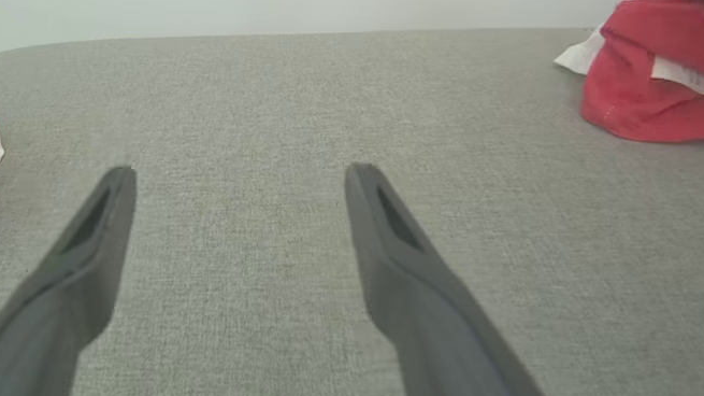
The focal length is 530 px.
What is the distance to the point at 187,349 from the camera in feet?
0.685

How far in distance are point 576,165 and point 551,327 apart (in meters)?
0.113

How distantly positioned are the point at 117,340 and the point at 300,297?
8.0 centimetres

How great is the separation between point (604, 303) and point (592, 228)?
0.144ft

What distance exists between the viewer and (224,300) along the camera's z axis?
0.226 metres

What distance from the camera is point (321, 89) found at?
0.366m

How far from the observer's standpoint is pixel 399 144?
31.6cm

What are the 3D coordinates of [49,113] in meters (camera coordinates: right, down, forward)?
(-0.212, -0.059, 0.331)

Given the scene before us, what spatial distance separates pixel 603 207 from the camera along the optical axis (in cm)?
28.9

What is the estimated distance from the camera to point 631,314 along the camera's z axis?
24.5cm

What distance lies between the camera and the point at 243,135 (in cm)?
31.4

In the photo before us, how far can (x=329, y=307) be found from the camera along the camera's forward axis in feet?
0.755

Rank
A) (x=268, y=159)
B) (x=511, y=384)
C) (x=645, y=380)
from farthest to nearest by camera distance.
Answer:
(x=268, y=159), (x=645, y=380), (x=511, y=384)

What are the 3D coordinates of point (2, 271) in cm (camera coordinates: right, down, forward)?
(-16.7, 3.7, 22.3)

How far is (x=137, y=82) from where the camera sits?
0.368 meters

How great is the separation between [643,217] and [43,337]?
0.286 m

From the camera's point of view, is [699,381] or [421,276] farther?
[699,381]

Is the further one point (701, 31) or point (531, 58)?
point (531, 58)

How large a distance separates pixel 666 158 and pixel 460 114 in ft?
0.364

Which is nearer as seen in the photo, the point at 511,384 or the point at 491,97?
the point at 511,384

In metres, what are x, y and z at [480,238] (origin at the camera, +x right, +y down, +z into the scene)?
(0.058, 0.019, 0.266)

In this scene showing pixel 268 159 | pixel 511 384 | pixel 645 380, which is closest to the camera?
pixel 511 384

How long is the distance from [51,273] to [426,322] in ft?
0.189
